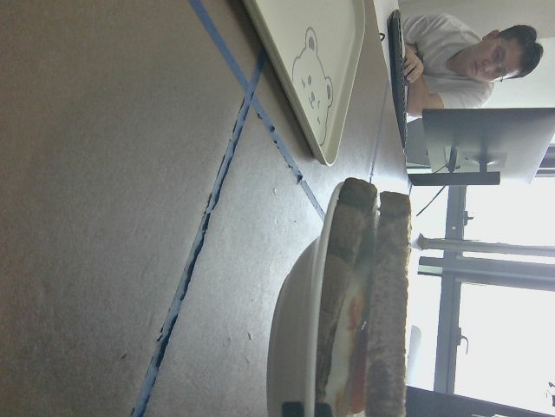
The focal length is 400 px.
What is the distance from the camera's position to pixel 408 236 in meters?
0.167

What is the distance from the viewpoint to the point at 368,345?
14.5cm

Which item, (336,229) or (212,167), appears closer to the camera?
(336,229)

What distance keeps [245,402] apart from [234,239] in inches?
5.41

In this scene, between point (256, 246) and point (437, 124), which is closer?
point (256, 246)

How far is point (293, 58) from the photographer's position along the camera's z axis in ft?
1.237

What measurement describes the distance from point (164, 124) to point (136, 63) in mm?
35

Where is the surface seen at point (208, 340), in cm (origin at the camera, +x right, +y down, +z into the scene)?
(-4.8, 8.9, 27.8)

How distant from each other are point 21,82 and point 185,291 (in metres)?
0.145

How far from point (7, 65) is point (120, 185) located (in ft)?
0.231

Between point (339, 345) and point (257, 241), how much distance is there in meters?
0.194

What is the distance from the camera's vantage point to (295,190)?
0.400 m

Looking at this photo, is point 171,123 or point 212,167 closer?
point 171,123

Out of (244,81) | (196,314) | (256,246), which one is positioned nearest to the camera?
(196,314)

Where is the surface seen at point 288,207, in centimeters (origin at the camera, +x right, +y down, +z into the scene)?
(1.0, -0.4, 38.7)

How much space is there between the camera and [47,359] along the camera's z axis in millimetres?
171

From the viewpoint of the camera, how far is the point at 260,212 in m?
0.336

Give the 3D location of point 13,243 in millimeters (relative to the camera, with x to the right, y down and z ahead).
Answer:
(-103, 13, 156)

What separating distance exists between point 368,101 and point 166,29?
18.85 inches

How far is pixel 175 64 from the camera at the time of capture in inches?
9.22

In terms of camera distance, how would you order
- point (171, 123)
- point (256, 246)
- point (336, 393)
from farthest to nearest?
1. point (256, 246)
2. point (171, 123)
3. point (336, 393)

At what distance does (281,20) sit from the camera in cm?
35.1

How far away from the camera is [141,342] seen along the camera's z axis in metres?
0.221
